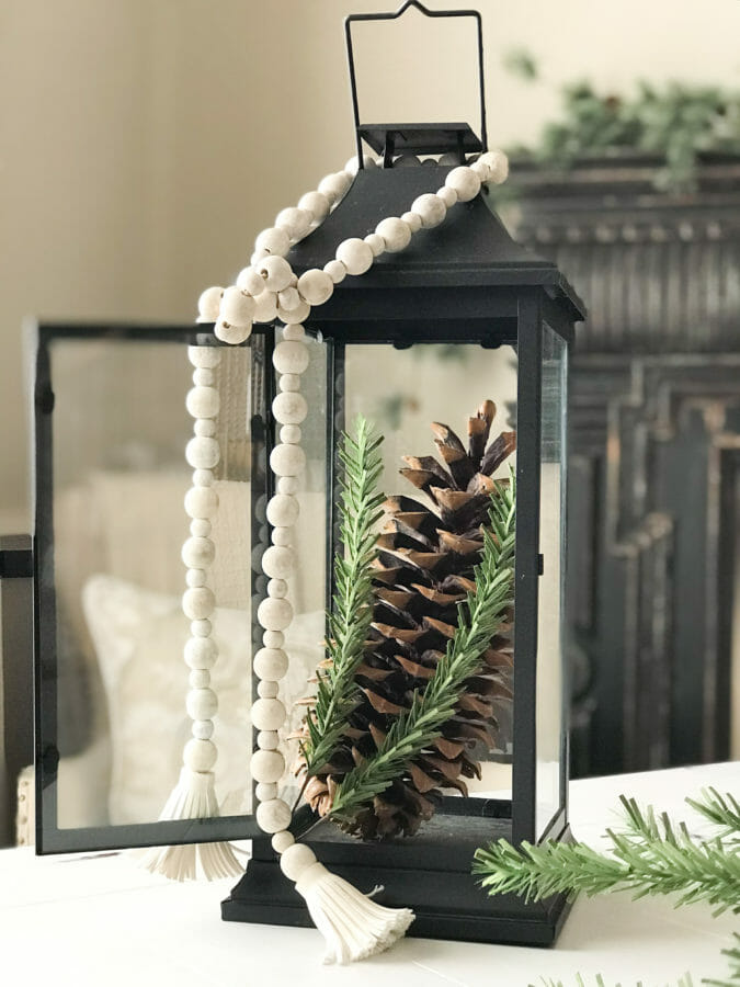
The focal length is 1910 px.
Q: what length is the green rosemary sprig at (346, 592)
(Unit: mm)
A: I'd guess 193 mm.
Q: what length is the lantern base at (406, 888)
(Unit: mm)
A: Roughly 177 mm at its longest.
Q: How wide is the white tassel at (349, 917) from the gripper's point of view? (Unit: mm)
A: Just about 41 mm.
Q: Quick question, how long is the glass panel at (549, 583)? (Unit: mm)
A: That's around 291 mm.
